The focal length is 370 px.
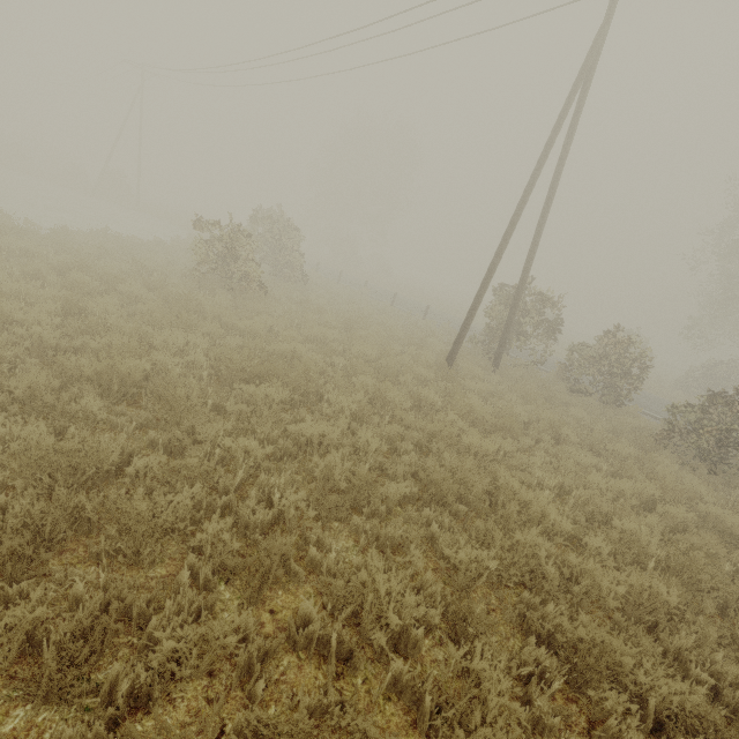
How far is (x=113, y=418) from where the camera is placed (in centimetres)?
486

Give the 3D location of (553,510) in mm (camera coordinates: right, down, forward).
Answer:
(2475, 1901, 4965)

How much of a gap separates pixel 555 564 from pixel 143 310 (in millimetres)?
8799

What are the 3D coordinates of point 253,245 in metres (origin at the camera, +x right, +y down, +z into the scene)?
(-4.03, -4.31, 12.84)

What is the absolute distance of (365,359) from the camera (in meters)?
10.1

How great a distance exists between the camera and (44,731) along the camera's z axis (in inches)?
85.8

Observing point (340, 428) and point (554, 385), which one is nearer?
point (340, 428)

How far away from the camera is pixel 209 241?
12.7 m

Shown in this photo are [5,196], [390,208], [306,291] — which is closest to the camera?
[306,291]

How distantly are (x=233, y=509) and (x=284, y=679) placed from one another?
168 cm

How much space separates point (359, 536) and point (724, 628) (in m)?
4.30

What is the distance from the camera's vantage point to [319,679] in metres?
2.86

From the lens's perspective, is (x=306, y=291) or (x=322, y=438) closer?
(x=322, y=438)

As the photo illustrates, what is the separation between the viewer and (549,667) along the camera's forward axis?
130 inches

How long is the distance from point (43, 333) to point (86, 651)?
17.4ft

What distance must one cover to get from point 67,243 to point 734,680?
16540mm

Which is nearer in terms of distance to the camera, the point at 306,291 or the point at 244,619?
the point at 244,619

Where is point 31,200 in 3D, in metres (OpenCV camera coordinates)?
(-21.25, -10.64, 23.25)

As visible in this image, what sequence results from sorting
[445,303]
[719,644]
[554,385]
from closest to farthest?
1. [719,644]
2. [554,385]
3. [445,303]

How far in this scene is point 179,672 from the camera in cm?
243

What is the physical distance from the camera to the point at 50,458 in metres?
3.60

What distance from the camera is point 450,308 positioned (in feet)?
106
